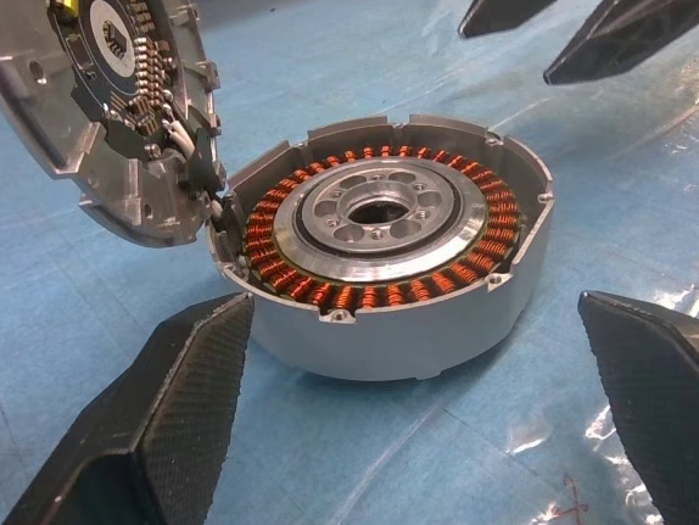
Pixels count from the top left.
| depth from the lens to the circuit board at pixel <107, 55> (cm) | 10.5 |
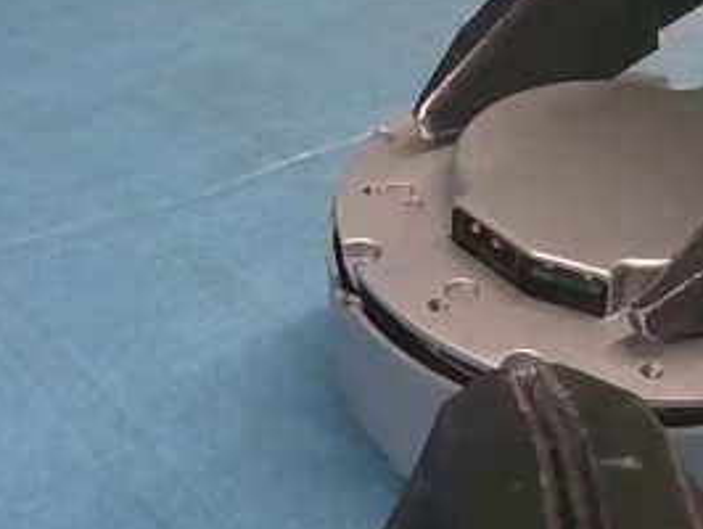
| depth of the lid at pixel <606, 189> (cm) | 15.5 |
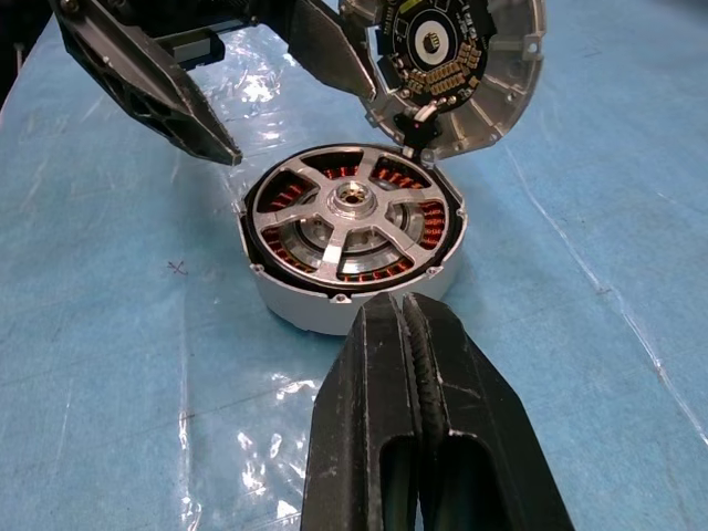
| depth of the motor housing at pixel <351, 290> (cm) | 15.6 |
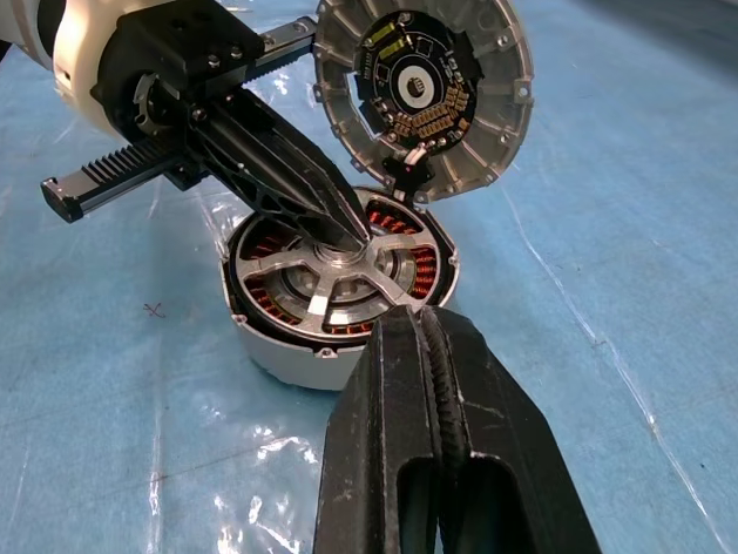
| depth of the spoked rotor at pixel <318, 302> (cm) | 16.5 |
